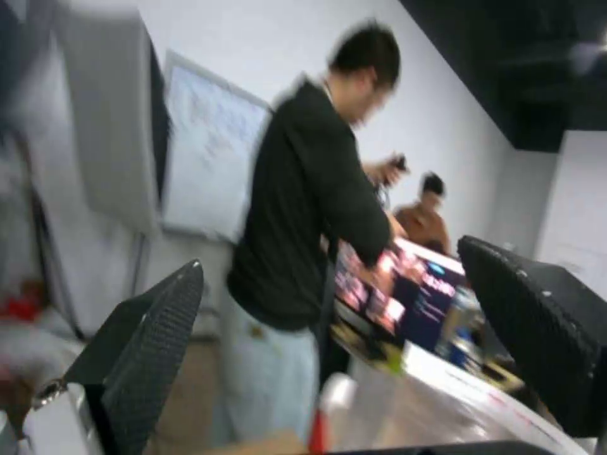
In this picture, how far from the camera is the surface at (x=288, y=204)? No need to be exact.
78 centimeters
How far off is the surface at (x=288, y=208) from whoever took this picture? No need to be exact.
78 centimeters
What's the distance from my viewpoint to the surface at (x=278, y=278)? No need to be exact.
79 centimeters
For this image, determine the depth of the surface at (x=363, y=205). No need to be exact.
77 centimeters
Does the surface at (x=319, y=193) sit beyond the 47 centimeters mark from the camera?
Yes
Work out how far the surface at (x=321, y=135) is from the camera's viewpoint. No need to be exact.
76 centimeters
